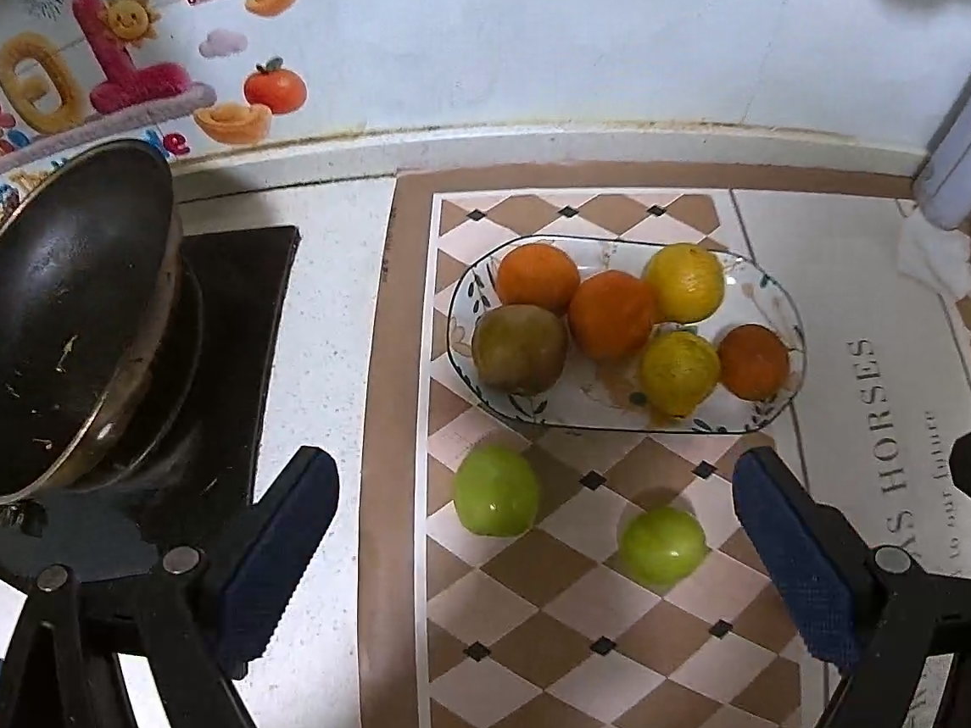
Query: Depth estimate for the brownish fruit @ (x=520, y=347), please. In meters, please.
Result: ~0.334 m.
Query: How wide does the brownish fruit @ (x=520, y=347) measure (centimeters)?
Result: ~6.3 cm.
